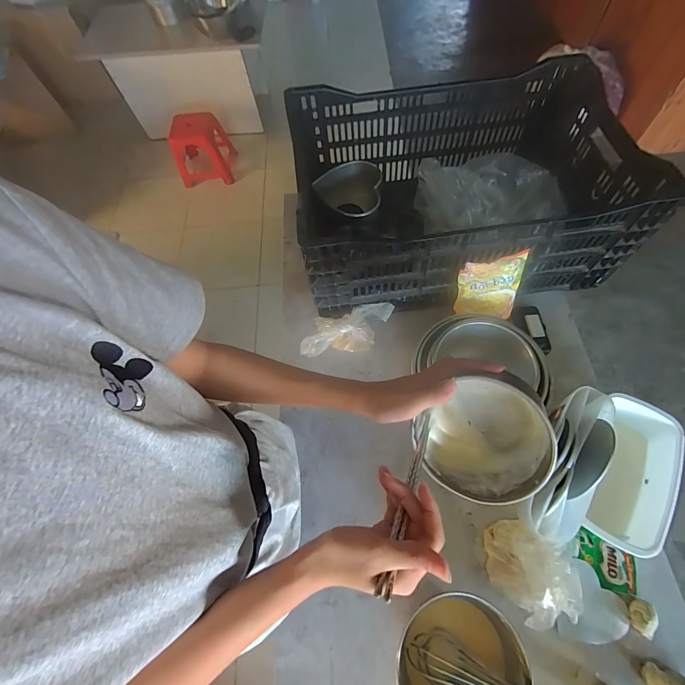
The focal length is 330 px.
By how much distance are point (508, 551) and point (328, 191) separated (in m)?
0.795

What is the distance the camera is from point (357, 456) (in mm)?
566

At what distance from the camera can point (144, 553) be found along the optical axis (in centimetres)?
21.2

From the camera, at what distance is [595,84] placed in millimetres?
656

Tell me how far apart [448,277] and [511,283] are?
0.362 ft

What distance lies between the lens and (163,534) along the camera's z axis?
0.230 m

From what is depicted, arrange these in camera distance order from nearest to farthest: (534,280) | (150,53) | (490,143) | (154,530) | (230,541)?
(154,530) → (230,541) → (534,280) → (490,143) → (150,53)

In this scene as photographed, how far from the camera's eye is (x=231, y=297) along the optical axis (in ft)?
5.079

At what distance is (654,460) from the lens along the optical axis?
1.653ft

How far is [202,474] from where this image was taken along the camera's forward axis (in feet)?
0.912

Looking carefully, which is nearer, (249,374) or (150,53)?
(249,374)

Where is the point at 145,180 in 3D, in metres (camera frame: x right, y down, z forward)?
(-1.121, -0.922, 2.037)

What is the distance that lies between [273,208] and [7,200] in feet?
6.224

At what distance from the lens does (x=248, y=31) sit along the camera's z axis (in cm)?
161.8

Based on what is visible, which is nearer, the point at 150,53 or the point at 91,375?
the point at 91,375

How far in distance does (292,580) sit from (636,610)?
0.528 metres

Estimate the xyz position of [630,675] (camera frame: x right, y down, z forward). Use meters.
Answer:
(0.393, 0.455, 0.409)

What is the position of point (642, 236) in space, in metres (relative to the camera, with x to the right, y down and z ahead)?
(0.509, -0.178, 0.546)

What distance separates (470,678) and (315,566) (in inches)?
12.92

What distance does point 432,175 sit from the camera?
713 mm

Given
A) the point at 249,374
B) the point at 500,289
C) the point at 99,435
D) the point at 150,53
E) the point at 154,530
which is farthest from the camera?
the point at 150,53

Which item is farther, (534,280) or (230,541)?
(534,280)

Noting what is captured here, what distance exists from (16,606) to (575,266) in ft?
2.595
